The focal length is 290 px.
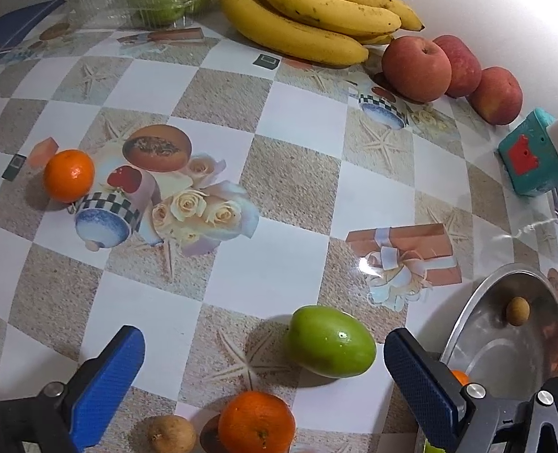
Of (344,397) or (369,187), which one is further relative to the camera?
(369,187)

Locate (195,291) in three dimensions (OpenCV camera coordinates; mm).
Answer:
(-47, 37, 158)

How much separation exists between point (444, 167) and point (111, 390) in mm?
279

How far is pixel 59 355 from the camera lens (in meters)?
0.125

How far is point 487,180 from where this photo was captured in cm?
24.0

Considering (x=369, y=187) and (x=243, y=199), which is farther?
(x=369, y=187)

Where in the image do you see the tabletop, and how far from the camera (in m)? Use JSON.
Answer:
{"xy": [295, 176], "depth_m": 0.194}

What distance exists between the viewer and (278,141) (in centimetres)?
20.1

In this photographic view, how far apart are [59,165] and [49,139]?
2.82 inches

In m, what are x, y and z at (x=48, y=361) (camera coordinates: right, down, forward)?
(-0.142, 0.082, 0.122)

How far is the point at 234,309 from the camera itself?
0.519ft

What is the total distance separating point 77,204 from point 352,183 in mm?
193

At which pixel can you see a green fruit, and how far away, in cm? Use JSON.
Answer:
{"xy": [331, 347], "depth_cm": 12.8}

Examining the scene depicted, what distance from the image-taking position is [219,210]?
177 millimetres

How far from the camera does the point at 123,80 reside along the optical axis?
0.201 metres

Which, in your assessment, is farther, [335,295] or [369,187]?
[369,187]

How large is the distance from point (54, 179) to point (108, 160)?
0.154 feet

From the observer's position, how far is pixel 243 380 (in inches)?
5.71

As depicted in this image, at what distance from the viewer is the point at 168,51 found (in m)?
0.221

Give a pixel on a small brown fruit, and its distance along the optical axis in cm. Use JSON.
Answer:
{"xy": [171, 435], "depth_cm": 10.8}
